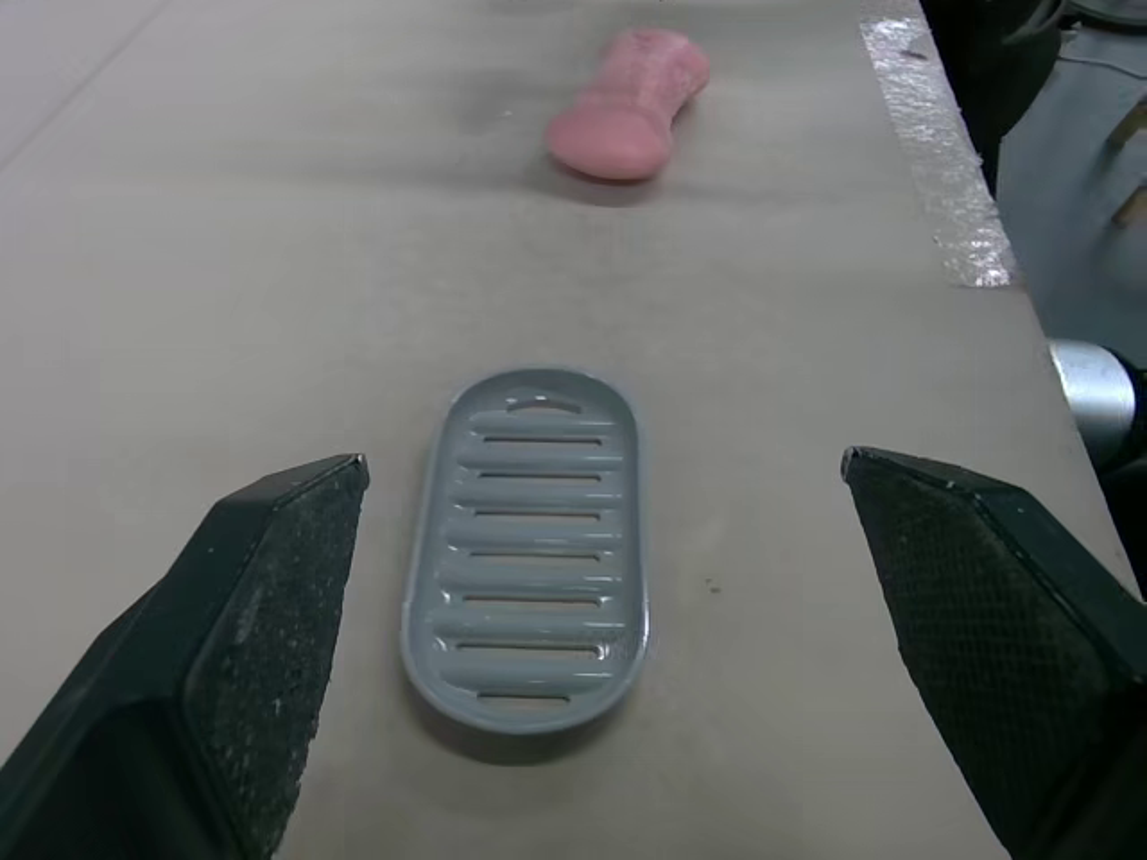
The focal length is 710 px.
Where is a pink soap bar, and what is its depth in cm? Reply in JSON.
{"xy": [615, 135], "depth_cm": 25.5}
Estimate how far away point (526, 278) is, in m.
0.24
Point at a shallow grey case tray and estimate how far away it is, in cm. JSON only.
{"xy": [524, 610], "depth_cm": 16.5}
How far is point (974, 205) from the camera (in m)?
0.26
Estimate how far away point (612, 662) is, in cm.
15.5
